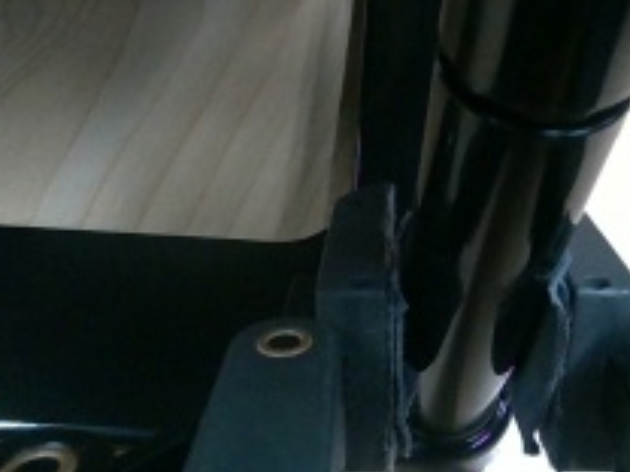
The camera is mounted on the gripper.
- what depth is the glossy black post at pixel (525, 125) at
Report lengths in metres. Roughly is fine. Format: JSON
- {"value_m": 0.06}
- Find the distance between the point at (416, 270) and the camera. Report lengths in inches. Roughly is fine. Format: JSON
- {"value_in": 3}
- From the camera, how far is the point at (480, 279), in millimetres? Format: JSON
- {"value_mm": 74}
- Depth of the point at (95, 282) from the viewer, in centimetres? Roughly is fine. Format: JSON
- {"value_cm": 11}
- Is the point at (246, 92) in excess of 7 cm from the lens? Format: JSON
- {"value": true}
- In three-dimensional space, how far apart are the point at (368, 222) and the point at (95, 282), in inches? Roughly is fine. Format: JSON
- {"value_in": 2}
